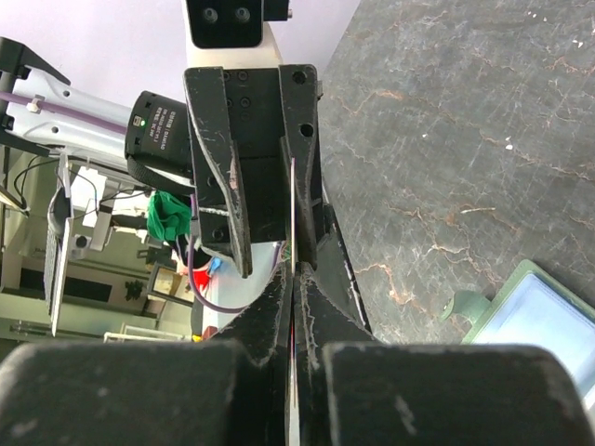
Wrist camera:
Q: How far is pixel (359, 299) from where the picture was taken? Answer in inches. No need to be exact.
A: 17 in
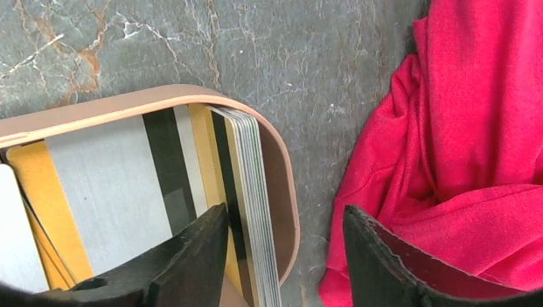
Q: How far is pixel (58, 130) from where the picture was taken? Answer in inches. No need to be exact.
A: 5 in
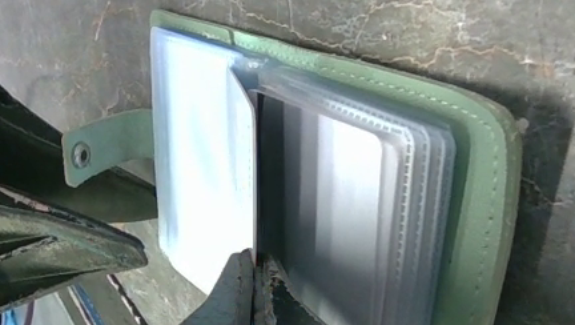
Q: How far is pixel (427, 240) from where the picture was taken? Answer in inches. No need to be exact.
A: 5 in
